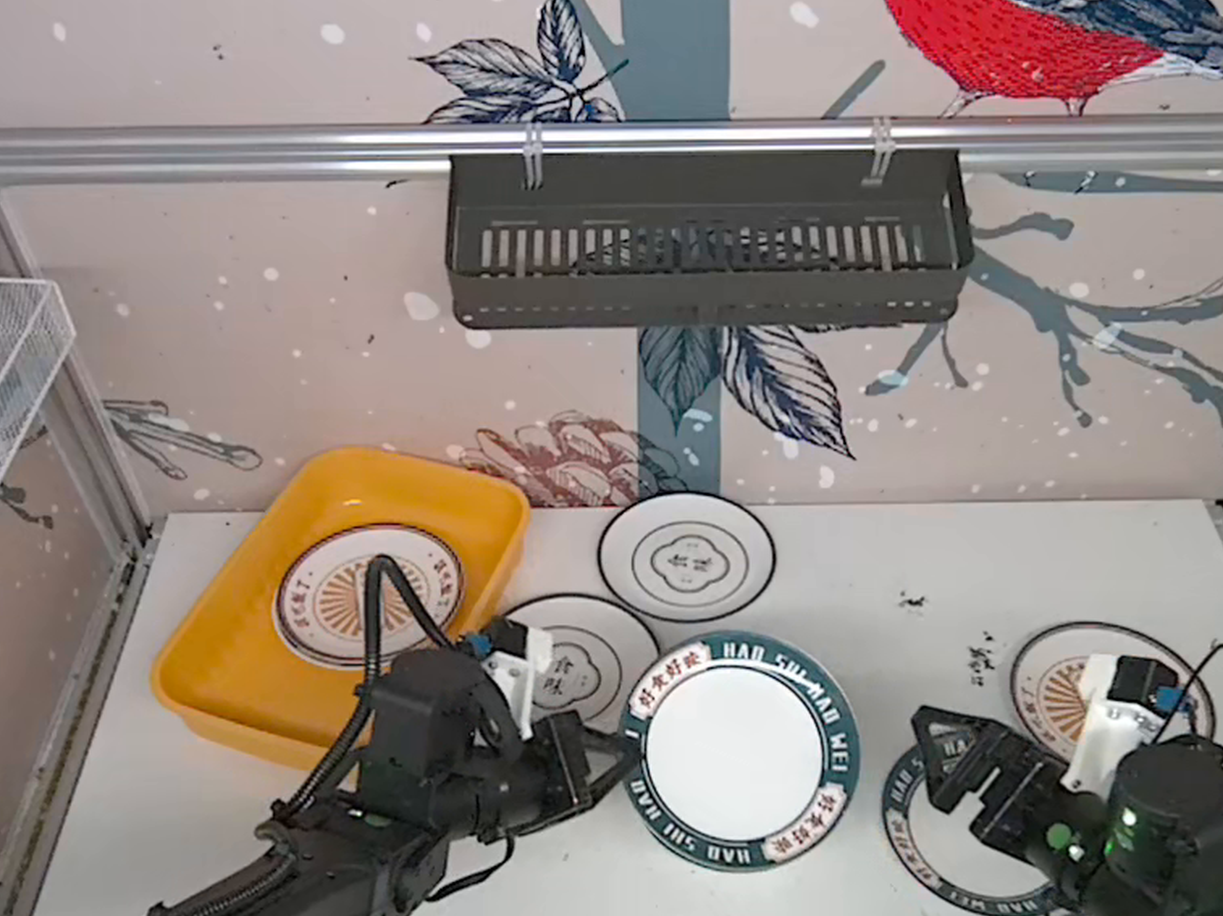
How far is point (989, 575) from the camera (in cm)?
117.8
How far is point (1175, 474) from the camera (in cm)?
122.5
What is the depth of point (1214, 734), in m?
1.04
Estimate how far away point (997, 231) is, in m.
1.03
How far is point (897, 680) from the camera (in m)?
1.10
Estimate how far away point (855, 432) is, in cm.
120.3
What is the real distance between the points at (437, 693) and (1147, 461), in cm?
86.4
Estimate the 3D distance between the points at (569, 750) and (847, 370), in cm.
56.0
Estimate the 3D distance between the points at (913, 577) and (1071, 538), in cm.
18.1
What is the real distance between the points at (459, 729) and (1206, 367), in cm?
84.8
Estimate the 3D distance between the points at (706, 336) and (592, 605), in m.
0.28
